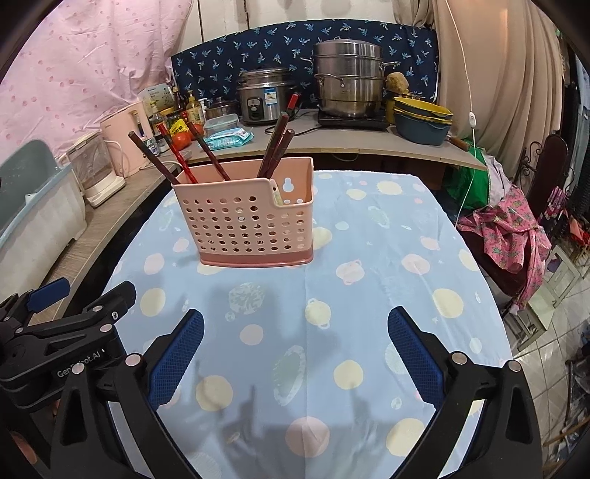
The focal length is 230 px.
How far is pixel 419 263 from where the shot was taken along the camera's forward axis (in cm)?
32.8

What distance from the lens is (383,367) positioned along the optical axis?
22.4cm

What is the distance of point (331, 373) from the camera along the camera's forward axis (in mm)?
227

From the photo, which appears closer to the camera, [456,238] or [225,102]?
[456,238]

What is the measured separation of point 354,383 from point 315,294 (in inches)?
5.11

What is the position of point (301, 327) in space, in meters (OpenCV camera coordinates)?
(0.006, 0.099, 0.272)

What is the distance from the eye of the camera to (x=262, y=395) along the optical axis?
212 mm

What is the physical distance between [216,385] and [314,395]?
11.3 cm

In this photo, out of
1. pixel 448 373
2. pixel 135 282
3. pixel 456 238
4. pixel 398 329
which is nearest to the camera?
pixel 448 373

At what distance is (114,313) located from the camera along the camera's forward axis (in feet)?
0.33

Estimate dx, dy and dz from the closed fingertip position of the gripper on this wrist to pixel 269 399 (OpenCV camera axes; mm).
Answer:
(-31, 130, 80)

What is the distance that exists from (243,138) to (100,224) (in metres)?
0.53

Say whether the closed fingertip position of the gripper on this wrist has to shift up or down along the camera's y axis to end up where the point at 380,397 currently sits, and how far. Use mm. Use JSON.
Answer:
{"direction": "down", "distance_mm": 129}

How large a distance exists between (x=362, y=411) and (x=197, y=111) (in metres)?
1.25

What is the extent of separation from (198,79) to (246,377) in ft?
4.64

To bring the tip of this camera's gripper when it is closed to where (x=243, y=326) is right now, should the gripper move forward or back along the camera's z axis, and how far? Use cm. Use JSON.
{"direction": "forward", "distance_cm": 14.6}

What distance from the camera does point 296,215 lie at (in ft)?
0.96

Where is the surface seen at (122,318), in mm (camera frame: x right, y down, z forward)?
(-281, 116, 278)

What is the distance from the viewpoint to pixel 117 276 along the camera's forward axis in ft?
1.12

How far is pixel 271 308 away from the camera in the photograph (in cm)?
29.2

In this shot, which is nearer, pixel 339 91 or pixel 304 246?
pixel 304 246

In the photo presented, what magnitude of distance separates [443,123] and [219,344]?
2.895 feet

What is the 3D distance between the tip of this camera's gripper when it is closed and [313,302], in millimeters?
171

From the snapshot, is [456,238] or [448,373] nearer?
[448,373]

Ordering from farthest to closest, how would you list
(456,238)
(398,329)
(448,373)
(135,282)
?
(456,238) → (135,282) → (398,329) → (448,373)

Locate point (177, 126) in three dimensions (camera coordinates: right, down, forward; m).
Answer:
(-0.571, -0.582, 0.872)

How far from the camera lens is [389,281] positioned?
0.31 m
